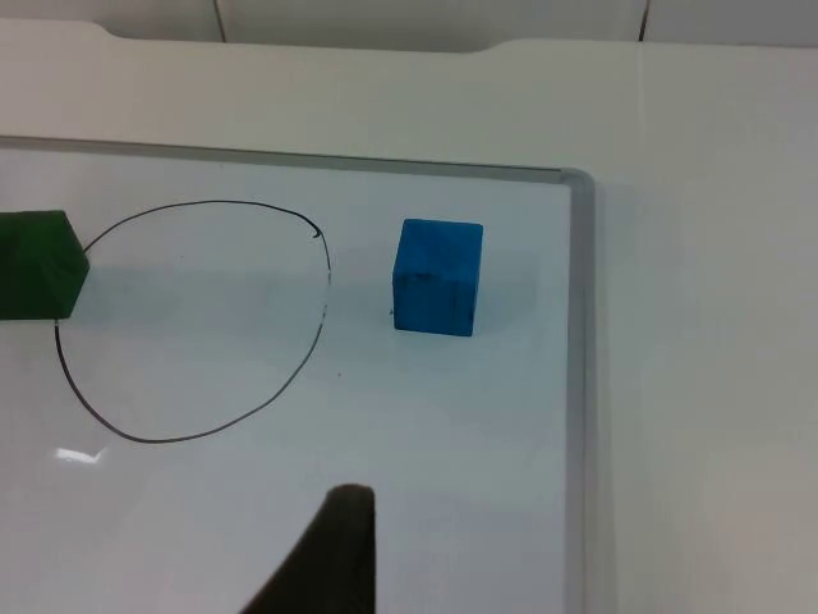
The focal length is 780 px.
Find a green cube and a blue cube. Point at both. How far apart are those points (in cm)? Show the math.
Green cube: pixel (38, 264), depth ≈ 46.3 cm
Blue cube: pixel (436, 276), depth ≈ 44.1 cm
Gap across the image ≈ 23.3 cm
Depth gap = 46.3 - 44.1 = 2.2 cm
Straight-line distance = √(gap across the image² + depth gap²) = √(23.3² + 2.2²) = 23.4 cm
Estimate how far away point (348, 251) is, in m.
0.530
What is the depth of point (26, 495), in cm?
41.8
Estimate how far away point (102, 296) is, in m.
0.511
